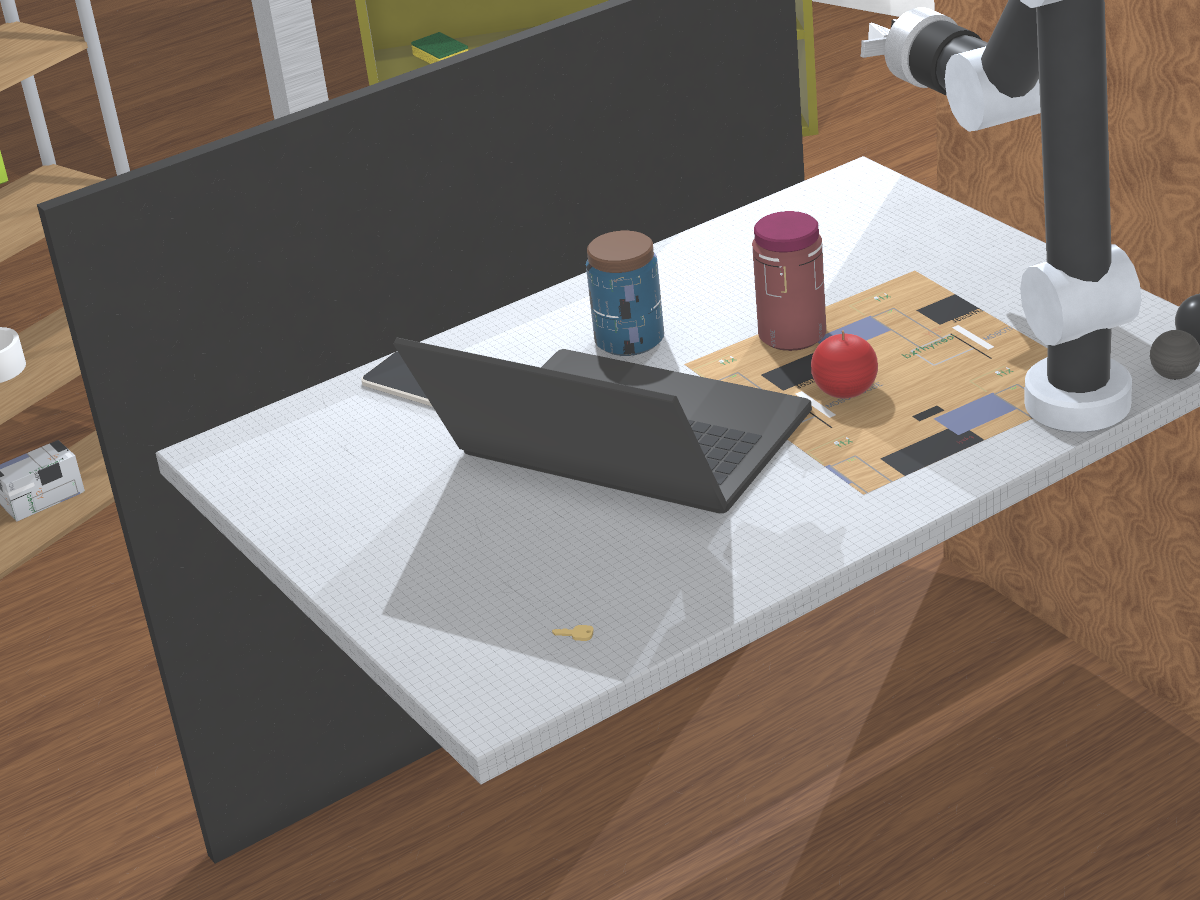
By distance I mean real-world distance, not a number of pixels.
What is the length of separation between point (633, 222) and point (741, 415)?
1.868 feet

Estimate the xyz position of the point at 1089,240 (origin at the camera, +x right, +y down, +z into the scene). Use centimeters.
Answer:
(46.4, -19.8, 211.5)

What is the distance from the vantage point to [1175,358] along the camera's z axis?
2.236 meters

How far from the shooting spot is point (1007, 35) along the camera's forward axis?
2.129 meters

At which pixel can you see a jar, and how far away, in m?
(789, 280), 2.335 m

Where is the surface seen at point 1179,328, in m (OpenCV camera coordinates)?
(0.596, -0.125, 2.297)

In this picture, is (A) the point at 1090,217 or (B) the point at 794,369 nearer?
(A) the point at 1090,217

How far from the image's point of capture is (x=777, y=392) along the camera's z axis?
2299 millimetres

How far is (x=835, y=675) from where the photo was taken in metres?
2.999

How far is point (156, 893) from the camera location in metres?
2.775

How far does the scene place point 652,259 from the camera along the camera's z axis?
237.6 centimetres

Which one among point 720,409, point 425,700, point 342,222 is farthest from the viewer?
point 342,222

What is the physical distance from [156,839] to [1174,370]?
142.2 cm

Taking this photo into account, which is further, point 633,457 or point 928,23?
point 928,23

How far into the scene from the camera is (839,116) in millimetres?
4449

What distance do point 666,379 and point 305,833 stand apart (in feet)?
2.863

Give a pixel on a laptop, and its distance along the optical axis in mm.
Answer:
(609,421), 2078 mm

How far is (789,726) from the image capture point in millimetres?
2921

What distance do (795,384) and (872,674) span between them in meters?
0.775
